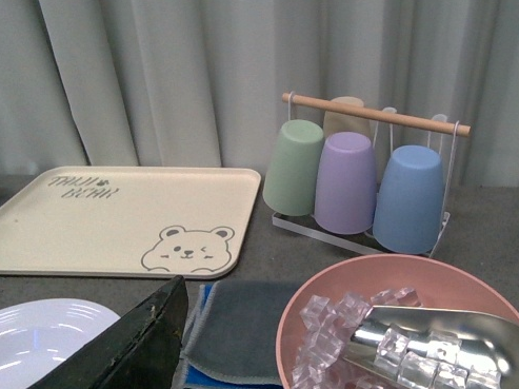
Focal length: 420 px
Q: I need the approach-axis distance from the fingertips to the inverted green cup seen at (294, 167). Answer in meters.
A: 0.378 m
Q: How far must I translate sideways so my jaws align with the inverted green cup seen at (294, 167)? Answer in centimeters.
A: 3.6 cm to the left
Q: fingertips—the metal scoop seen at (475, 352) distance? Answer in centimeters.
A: 26.0 cm
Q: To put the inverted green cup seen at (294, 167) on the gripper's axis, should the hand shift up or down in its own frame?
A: down
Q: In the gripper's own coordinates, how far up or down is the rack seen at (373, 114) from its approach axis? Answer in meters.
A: 0.109 m down
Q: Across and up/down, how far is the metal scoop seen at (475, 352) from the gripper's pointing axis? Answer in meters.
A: 0.111 m to the right, then 0.191 m down
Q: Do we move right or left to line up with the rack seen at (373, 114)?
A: right
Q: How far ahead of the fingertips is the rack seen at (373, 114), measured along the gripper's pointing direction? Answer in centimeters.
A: 43.0 cm
